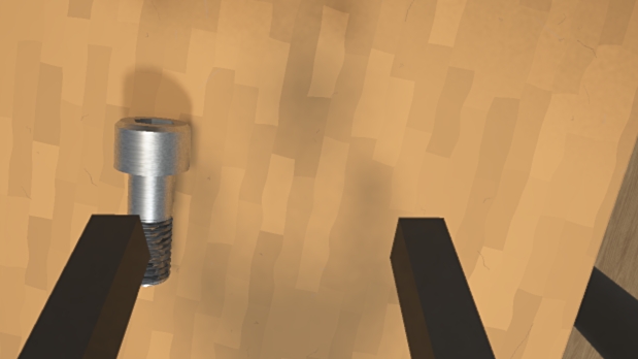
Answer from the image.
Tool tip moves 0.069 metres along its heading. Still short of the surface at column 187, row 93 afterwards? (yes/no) yes
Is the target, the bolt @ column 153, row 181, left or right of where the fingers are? Left!
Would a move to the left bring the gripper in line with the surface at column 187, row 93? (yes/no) yes
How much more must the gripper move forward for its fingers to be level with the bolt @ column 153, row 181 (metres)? 0.06 metres forward.
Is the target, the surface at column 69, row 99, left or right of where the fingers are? Left, I think.
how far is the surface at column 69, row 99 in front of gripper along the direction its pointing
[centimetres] Around 10 centimetres forward.
